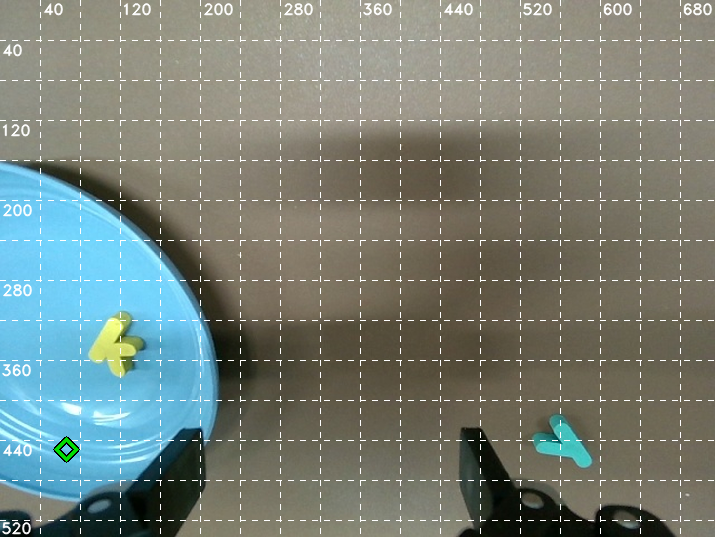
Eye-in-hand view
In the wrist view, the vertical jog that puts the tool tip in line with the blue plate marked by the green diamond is 0.053 m down.
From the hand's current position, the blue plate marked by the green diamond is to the left.
